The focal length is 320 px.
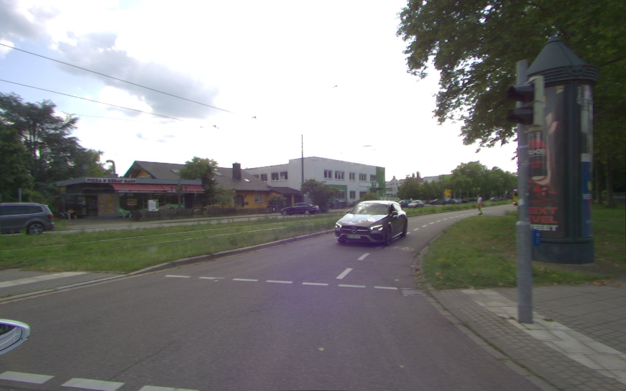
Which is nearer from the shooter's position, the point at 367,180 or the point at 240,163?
the point at 240,163

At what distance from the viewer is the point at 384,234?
10.5m

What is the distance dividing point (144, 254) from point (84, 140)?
2179 inches

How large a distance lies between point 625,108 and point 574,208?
11.9 metres

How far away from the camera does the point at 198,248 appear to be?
360 inches

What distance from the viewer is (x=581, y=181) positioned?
7.31 m

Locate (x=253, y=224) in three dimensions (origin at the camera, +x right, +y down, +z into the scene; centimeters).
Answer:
(-385, 142, 2073)

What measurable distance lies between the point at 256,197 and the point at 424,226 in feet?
122

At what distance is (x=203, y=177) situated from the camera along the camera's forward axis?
39355 mm

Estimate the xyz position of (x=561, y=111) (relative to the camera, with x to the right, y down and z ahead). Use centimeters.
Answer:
(571, -198, 737)

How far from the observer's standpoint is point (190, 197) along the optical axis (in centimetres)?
3900

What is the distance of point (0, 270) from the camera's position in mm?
7346

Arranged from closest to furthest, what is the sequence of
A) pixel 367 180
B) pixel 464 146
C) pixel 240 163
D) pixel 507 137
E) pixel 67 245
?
pixel 67 245
pixel 507 137
pixel 464 146
pixel 240 163
pixel 367 180

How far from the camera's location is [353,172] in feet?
227

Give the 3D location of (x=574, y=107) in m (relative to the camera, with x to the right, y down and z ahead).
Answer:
(5.88, -2.03, 7.22)

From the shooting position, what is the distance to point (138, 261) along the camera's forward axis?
751 cm

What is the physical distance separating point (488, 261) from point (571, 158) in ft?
9.51

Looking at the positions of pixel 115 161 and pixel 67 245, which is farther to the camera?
pixel 115 161

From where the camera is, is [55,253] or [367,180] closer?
[55,253]

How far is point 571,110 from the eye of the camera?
7296 mm

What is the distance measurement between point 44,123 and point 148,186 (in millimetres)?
30666

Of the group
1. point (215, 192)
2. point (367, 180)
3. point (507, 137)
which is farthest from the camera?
point (367, 180)

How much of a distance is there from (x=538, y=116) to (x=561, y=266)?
5164mm
